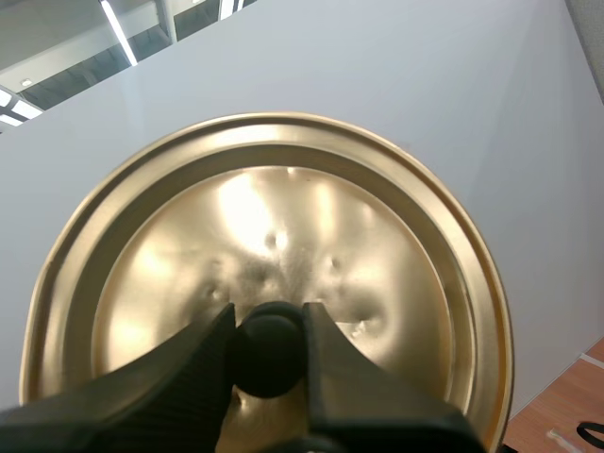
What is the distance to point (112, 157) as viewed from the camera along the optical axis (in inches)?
16.64

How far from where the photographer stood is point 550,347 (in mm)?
654

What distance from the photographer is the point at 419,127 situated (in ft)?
1.737

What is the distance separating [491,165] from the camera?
1.875 feet

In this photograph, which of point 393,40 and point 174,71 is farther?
point 393,40

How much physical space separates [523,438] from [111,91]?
31.32 inches

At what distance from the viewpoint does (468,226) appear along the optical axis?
0.132m

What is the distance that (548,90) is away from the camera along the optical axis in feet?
1.919

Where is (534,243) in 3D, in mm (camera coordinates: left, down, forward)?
(-381, 29, 614)

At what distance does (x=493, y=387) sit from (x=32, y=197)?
1.562 feet

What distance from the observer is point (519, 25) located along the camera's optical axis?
555 mm

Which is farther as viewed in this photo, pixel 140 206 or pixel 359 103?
pixel 359 103

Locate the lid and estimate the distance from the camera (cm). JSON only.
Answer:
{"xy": [377, 264], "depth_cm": 14.2}

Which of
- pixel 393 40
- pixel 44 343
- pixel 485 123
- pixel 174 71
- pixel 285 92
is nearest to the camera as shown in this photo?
pixel 44 343

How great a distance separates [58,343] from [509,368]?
0.156 m

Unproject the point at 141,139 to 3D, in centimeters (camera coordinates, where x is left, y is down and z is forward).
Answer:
(19.7, -10.1, 42.8)

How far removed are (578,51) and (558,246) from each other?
0.323 metres

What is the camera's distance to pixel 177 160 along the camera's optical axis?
5.42 inches
